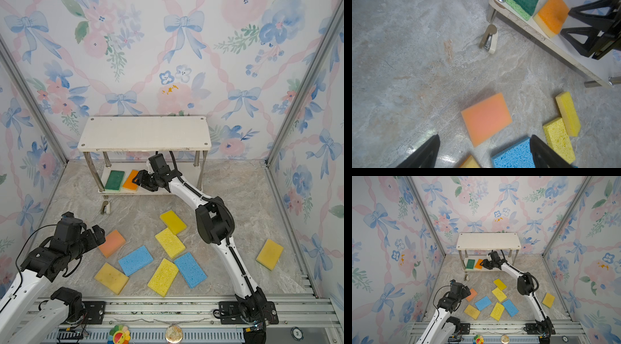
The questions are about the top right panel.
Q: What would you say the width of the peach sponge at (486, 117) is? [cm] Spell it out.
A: Ten centimetres
